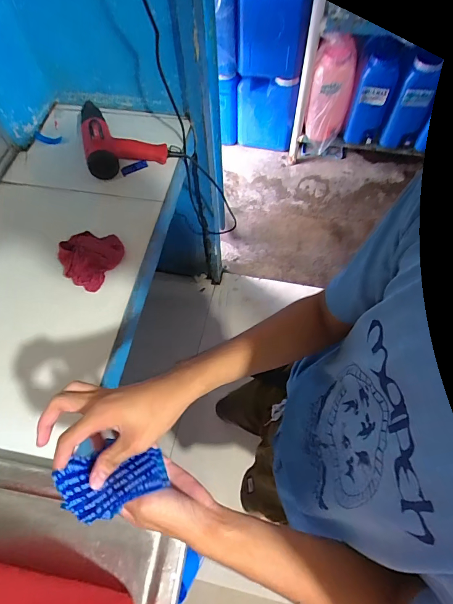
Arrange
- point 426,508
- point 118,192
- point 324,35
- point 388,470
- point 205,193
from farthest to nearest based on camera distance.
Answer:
point 324,35, point 205,193, point 118,192, point 388,470, point 426,508

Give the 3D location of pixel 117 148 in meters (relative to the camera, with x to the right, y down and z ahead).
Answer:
(-0.259, -0.364, 0.832)

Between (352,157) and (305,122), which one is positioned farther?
(352,157)

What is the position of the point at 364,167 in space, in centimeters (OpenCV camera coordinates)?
(73.7, -72.0, 187.0)

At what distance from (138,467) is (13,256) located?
24.02 inches

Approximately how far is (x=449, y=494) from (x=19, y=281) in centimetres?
79.8

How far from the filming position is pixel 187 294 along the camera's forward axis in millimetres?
1595

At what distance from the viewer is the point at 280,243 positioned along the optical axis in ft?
5.77

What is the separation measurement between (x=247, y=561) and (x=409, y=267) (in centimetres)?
31.4

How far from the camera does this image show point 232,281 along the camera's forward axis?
1.61 meters

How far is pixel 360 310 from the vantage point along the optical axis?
1.269 feet

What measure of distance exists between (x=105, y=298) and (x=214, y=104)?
0.81 m

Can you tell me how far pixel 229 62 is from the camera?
1554mm

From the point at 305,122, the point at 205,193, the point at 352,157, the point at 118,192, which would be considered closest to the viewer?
the point at 118,192

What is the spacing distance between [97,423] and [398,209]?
341 mm

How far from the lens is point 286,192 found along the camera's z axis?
1881 mm

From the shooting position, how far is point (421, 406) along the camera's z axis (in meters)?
0.25

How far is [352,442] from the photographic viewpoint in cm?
34.4

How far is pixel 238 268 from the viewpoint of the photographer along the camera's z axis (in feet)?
5.54

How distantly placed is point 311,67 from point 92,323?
1469 mm

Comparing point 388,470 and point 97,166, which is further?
point 97,166

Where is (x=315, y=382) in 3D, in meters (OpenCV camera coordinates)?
(0.120, 0.109, 0.474)

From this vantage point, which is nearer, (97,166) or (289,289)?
(97,166)
